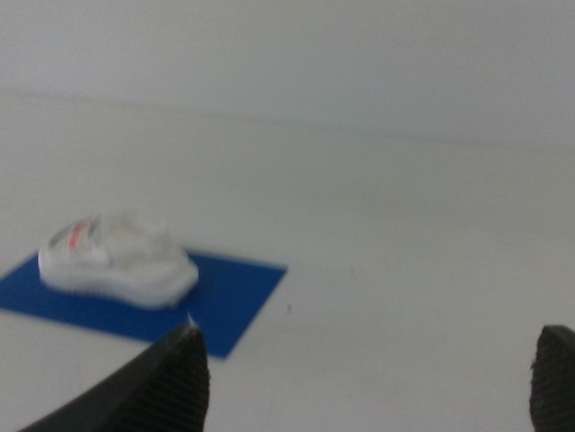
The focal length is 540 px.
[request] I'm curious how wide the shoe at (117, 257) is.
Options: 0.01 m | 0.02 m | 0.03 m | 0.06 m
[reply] 0.06 m
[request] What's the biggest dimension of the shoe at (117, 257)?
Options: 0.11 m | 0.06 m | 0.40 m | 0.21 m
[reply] 0.11 m
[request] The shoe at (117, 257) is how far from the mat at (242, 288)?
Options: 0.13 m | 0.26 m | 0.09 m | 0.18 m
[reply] 0.09 m
